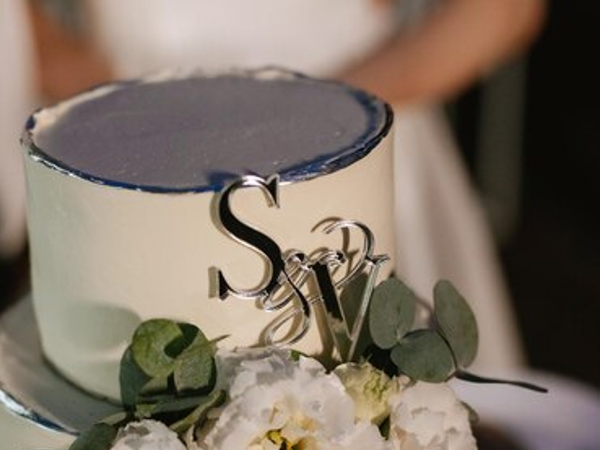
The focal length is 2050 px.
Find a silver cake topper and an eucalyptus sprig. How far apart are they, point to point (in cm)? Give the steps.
Silver cake topper: at (300, 275), depth ≈ 89.2 cm
Eucalyptus sprig: at (426, 338), depth ≈ 90.3 cm
Offset across the image ≈ 6.2 cm
Depth offset = 90.3 - 89.2 = 1.1 cm
Total distance = √(offset across the image² + depth offset²) = √(6.2² + 1.1²) = 6.3 cm
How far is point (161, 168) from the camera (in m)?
0.901
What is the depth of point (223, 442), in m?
0.827
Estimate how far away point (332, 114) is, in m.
0.948
